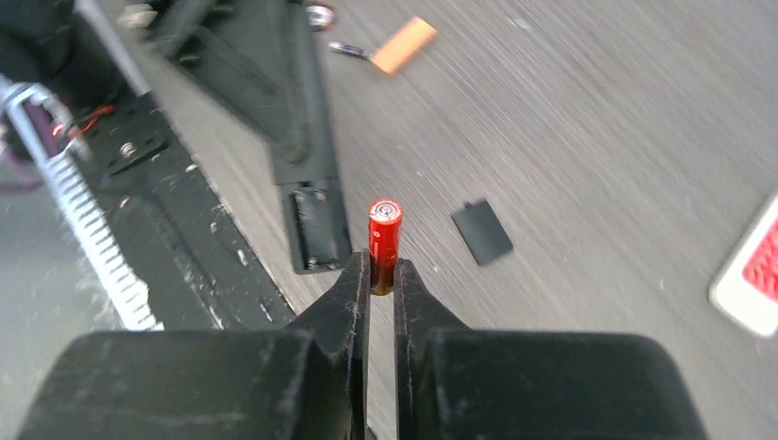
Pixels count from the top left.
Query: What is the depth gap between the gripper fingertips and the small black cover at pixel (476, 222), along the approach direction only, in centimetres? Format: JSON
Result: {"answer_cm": 15.6}
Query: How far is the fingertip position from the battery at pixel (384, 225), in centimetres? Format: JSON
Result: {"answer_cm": 3.4}
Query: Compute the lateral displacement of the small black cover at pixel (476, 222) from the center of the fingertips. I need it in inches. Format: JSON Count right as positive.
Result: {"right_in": 3.3}
